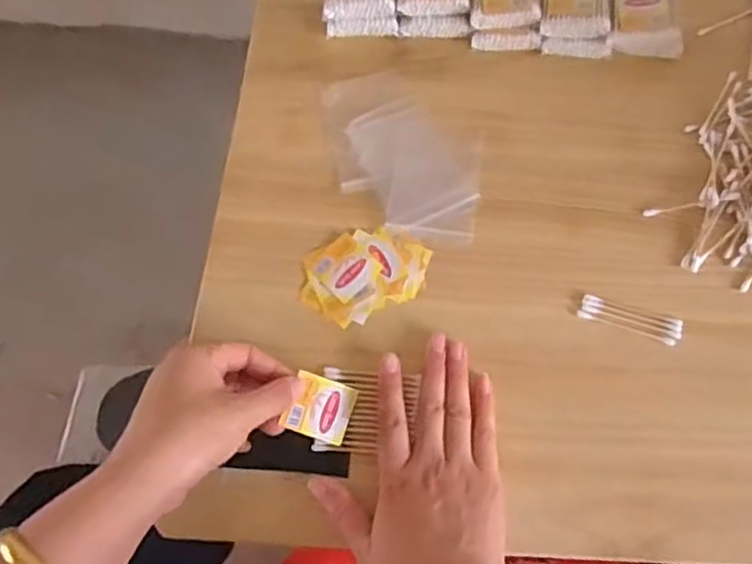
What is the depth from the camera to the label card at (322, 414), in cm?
45.8
